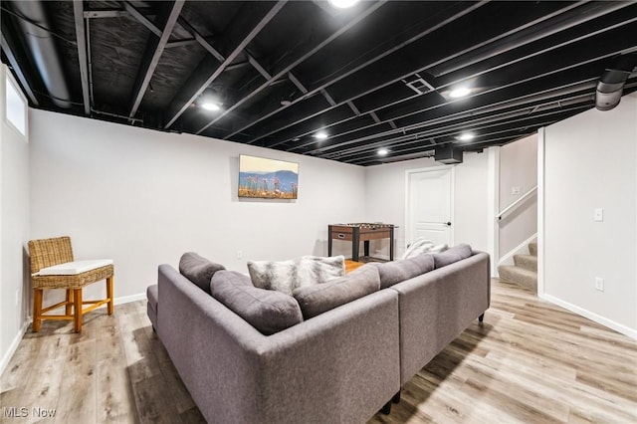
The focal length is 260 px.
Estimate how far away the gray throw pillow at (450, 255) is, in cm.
236.5
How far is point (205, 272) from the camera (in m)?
1.686
